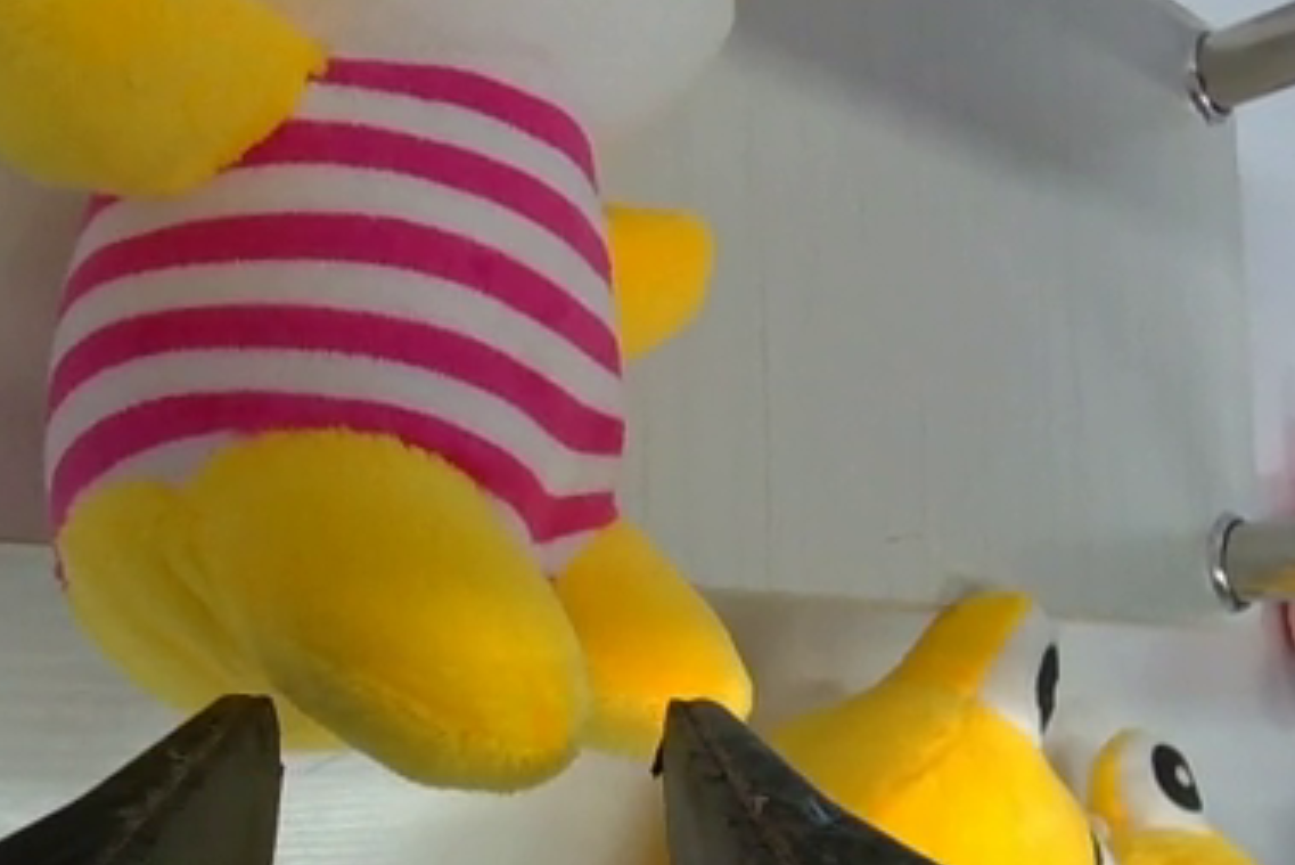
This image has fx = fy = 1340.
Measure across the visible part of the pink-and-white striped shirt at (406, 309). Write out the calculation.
True span ≈ 6.5 cm
Opposite edges: (69, 281), (613, 327)
Span in the image = √((613 - 69)² + (327 - 281)²) = 546 px
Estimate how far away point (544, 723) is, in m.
0.131
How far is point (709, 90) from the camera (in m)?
0.283
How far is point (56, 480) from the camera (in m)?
0.153
